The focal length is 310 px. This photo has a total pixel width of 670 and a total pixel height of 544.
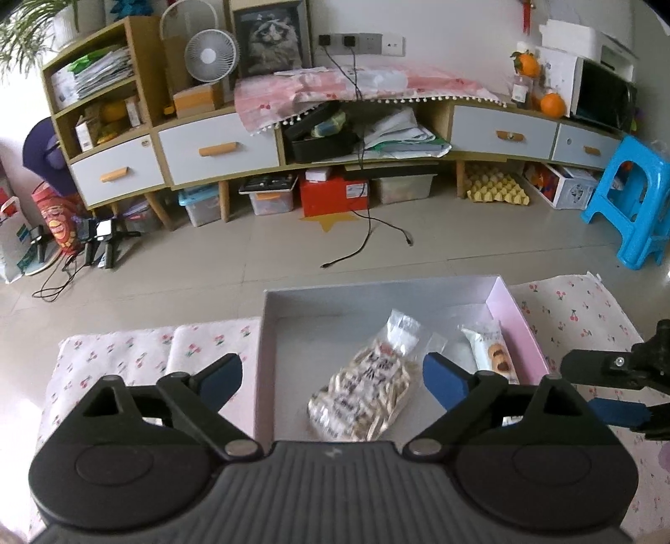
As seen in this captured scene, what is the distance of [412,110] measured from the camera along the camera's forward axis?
0.87 meters

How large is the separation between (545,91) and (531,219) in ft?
1.72

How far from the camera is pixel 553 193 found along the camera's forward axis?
1.04 metres

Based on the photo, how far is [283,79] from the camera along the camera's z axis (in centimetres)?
77.7

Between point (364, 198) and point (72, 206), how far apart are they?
3.802 feet

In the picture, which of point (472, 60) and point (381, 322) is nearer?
point (381, 322)

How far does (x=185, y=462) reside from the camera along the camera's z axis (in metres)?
0.05

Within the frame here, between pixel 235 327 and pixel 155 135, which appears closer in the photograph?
pixel 235 327

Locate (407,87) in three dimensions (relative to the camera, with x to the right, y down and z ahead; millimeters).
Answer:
(224, -587, 774)

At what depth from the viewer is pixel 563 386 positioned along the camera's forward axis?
7.4 cm

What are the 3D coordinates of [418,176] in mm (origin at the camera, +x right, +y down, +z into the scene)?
(298, -372, 1004)

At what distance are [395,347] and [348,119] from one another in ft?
2.73

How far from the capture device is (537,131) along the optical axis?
0.84 meters

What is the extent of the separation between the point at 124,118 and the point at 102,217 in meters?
0.38

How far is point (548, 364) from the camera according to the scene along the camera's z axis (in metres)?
0.27

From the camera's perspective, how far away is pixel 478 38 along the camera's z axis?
32.15 inches

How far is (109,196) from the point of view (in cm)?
85.8

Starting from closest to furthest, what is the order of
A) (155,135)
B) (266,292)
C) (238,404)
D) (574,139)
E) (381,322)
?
(238,404)
(266,292)
(381,322)
(155,135)
(574,139)

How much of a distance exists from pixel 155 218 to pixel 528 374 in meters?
1.19

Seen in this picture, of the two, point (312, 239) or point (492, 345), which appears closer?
point (492, 345)

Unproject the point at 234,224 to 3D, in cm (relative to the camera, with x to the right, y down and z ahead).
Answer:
(-34.0, -21.1, 104.1)

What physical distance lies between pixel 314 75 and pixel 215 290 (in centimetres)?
70.2

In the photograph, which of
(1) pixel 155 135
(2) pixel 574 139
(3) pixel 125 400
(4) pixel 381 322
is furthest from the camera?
(2) pixel 574 139
